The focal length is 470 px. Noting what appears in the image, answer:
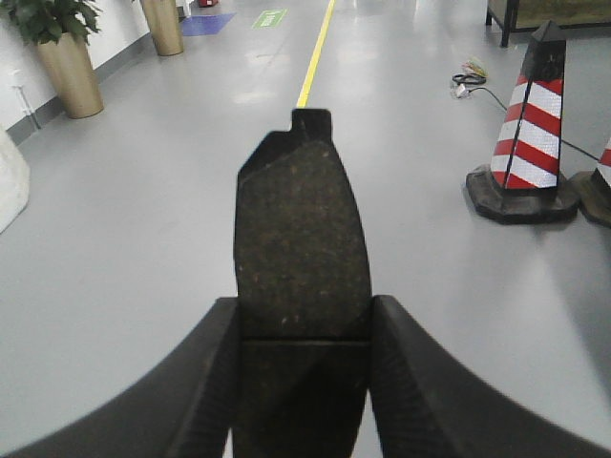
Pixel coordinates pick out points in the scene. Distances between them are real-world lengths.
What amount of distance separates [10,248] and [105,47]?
2370 millimetres

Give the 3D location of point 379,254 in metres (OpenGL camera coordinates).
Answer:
(0.269, -0.140, -1.703)

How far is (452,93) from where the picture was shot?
281.2 cm

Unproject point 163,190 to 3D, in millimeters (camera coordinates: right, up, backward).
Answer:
(-669, 120, -2238)

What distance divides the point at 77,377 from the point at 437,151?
175.4 centimetres

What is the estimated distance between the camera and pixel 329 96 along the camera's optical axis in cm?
298.4

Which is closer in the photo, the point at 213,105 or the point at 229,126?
the point at 229,126

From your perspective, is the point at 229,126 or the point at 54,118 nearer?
the point at 229,126

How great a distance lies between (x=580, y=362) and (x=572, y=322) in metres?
0.14

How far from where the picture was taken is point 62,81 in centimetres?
302.7

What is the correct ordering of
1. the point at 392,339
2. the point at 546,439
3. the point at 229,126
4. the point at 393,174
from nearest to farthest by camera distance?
the point at 546,439 → the point at 392,339 → the point at 393,174 → the point at 229,126

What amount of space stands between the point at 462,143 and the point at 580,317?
112.5 cm

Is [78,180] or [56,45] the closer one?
[78,180]

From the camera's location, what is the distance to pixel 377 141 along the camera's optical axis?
241.5cm

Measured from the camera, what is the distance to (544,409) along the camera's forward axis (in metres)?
1.16

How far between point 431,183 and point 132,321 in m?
1.31

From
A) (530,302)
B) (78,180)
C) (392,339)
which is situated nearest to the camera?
(392,339)

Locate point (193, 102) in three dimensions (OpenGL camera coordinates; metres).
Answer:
(-0.750, 0.762, -3.176)

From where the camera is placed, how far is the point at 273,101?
9.877 feet

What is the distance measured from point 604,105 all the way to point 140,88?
119.46 inches

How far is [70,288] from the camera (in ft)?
5.64

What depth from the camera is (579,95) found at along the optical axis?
2.61 meters

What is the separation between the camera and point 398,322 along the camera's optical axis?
0.358ft
